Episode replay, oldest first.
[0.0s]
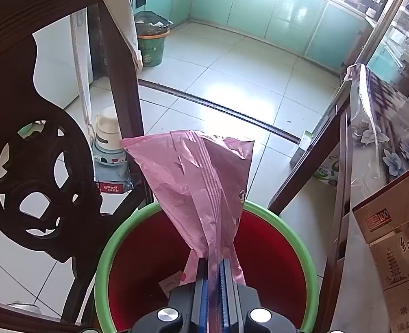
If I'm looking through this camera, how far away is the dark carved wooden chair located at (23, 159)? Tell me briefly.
Maybe 217 mm.
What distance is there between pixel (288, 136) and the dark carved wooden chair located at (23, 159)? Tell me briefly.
Straight line: 1395 mm.
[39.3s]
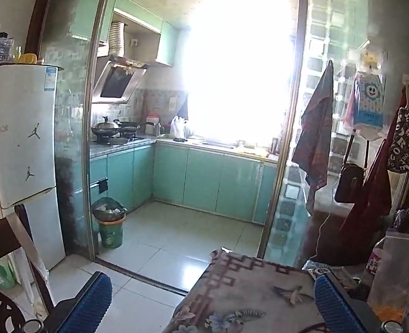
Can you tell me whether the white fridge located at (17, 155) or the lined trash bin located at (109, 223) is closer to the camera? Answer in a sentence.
The white fridge is nearer the lens.
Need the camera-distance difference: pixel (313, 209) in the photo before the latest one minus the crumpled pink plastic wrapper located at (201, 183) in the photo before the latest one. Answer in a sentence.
That's about 1008 mm.
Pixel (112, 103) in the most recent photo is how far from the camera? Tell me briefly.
Around 2680 mm.
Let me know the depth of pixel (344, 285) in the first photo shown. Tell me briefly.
Depth: 204 mm.
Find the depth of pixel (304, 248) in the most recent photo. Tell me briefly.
Maybe 1211 mm.
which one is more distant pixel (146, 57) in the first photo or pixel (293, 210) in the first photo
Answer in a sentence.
Pixel (146, 57) in the first photo sits farther back.
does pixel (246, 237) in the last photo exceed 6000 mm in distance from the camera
No
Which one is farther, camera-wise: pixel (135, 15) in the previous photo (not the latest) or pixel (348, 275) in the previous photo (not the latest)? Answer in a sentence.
Pixel (135, 15) in the previous photo (not the latest) sits farther back.
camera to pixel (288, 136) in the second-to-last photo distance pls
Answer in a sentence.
It's 1418 mm away.
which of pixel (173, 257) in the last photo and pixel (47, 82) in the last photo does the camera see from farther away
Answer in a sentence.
Pixel (173, 257) in the last photo sits farther back.
